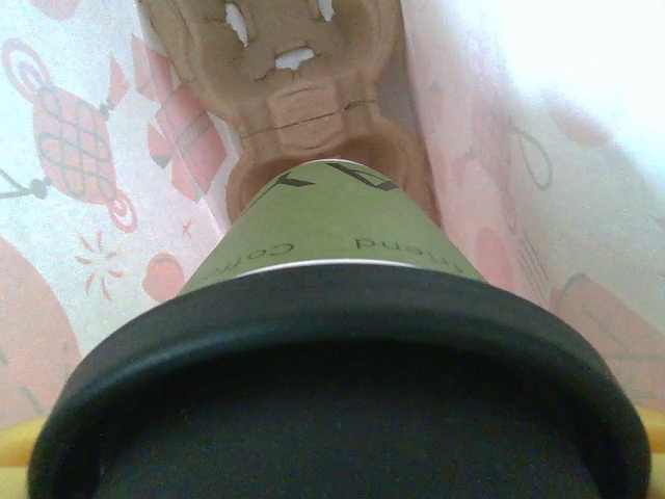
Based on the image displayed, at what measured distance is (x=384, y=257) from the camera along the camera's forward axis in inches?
2.47

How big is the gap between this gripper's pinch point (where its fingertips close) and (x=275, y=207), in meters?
0.048

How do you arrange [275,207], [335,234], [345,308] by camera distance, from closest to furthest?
[345,308], [335,234], [275,207]

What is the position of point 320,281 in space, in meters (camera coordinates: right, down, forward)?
(-0.002, 0.004, 0.054)

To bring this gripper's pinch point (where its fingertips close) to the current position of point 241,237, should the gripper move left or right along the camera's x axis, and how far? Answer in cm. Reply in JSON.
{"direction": "left", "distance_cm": 2.1}

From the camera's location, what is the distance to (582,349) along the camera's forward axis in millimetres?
61

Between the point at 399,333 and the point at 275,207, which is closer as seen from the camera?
the point at 399,333

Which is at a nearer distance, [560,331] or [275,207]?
[560,331]

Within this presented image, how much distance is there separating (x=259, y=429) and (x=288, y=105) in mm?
180

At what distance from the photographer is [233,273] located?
2.58 inches

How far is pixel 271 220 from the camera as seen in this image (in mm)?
86

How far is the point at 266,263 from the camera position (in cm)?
6.4

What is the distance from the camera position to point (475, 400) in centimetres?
5.6

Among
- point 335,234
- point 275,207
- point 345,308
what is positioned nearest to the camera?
point 345,308

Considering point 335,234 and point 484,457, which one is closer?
point 484,457

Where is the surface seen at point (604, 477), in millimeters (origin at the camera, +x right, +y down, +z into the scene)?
(51, 43, 75)

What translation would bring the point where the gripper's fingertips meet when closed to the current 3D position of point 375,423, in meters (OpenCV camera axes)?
(0.004, -0.014, -0.044)

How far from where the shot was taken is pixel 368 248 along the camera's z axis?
0.065 m

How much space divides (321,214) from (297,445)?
46 millimetres

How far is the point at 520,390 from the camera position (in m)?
0.062

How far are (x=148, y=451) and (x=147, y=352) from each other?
0.013m

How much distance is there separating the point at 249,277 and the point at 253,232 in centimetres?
2.7

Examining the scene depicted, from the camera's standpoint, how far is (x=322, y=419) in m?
0.049

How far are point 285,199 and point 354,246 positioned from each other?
0.040m

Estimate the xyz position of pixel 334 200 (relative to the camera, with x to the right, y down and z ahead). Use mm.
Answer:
(0, -11, 92)

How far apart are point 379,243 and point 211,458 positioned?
4.0cm
